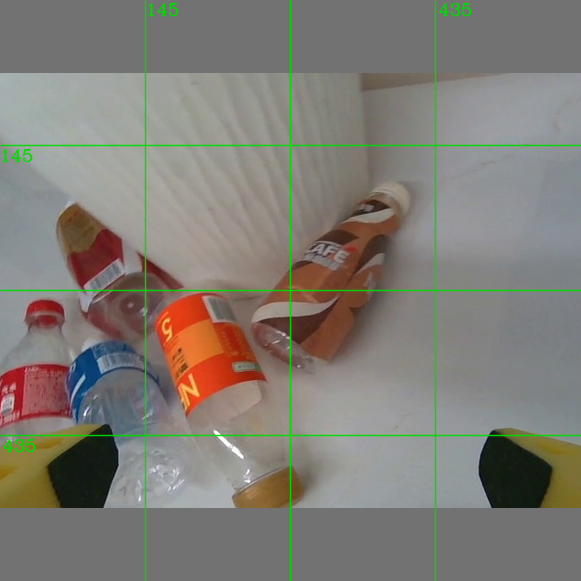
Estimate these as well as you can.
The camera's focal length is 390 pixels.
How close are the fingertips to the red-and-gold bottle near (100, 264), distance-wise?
0.276 meters.
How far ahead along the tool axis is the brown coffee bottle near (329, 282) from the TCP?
0.159 meters.
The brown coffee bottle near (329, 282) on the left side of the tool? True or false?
False.
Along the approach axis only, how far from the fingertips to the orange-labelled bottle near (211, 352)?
0.137 meters.
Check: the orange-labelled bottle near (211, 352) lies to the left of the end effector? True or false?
True.
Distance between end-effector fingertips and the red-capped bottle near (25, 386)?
0.276 meters.
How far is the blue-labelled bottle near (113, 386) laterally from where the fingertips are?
0.123 meters left.
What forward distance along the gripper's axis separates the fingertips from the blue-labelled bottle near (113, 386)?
0.136 meters.
